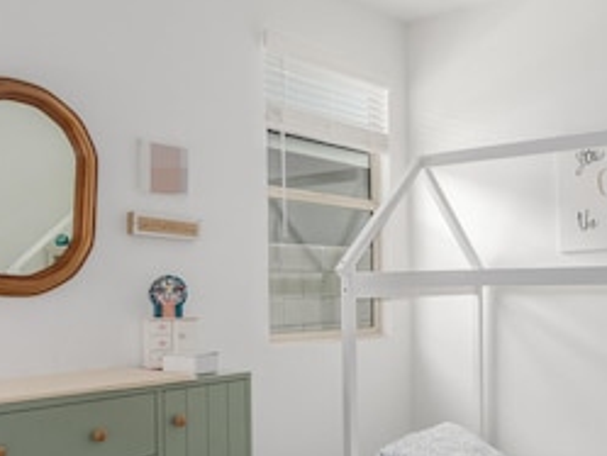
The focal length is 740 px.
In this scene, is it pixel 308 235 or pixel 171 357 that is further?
pixel 308 235

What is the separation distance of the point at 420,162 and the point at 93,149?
1.19m

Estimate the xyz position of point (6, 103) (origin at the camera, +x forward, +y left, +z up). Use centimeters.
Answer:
(270, 90, 38)

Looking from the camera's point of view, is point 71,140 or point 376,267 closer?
point 71,140

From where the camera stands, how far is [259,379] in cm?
333

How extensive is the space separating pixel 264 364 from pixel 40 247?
1.06 meters

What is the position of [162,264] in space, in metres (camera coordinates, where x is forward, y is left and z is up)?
(3.06, 0.51, -0.15)

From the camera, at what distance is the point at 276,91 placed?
11.6ft

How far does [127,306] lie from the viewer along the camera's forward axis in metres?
2.94

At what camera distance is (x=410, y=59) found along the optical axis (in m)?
4.14

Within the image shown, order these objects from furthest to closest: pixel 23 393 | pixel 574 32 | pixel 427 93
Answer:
pixel 427 93 > pixel 574 32 > pixel 23 393

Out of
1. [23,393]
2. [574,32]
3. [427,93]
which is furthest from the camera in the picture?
[427,93]

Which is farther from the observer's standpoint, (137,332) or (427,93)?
(427,93)

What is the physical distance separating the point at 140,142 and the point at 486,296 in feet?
5.66

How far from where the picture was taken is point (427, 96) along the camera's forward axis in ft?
13.2

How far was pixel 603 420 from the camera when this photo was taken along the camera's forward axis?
3.13 metres

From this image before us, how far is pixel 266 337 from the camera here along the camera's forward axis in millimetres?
3375

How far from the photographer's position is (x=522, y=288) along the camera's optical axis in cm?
347

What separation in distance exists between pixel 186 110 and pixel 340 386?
145 centimetres

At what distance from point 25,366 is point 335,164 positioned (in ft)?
5.78

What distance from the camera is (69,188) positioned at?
282 centimetres

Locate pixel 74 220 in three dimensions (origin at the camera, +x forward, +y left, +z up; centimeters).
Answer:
(281, 75, 1)

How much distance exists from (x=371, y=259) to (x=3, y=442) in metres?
2.23
